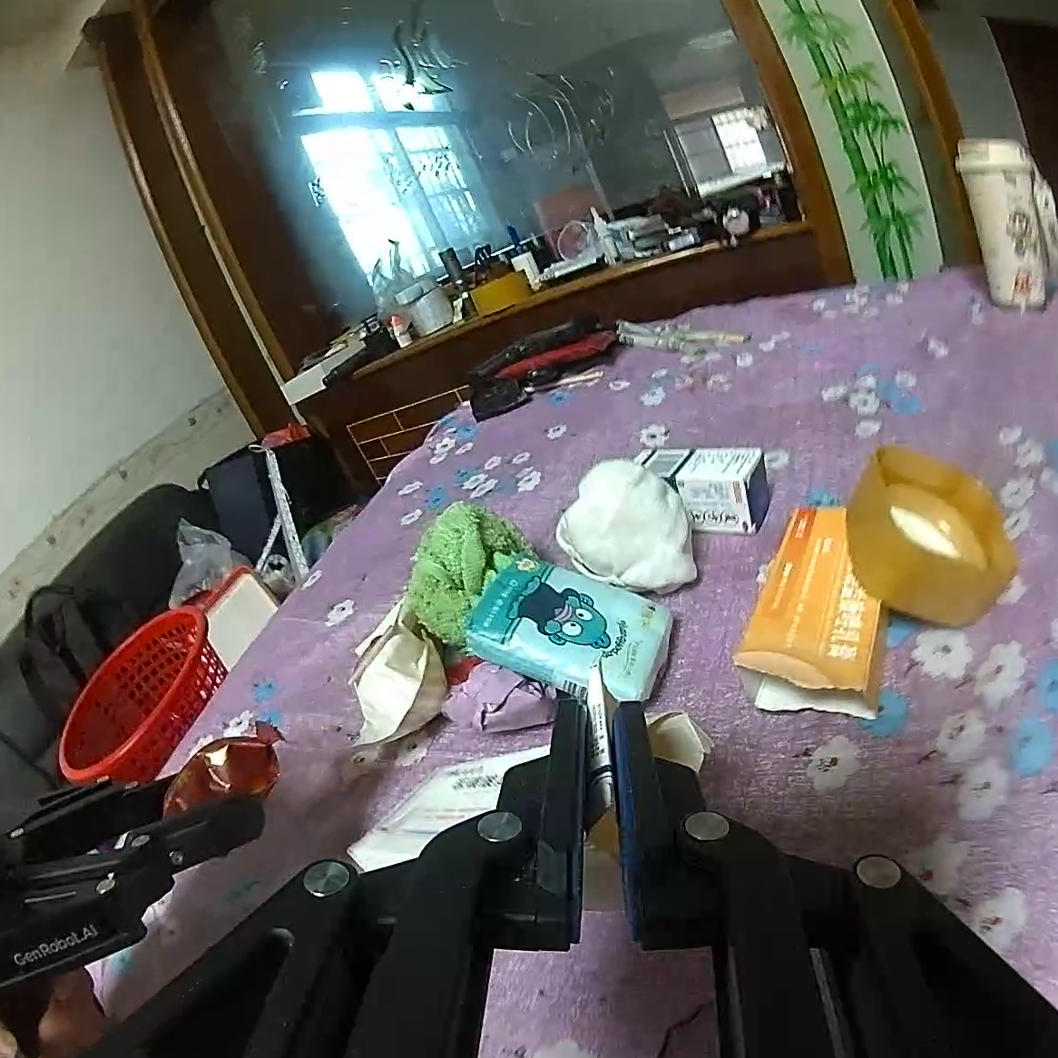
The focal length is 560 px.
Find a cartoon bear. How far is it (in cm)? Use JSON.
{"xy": [568, 631], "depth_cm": 21.9}
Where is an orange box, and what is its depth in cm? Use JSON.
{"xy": [817, 626], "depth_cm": 18.5}
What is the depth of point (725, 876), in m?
0.065
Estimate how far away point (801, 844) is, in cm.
14.9
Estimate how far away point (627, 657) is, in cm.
21.4
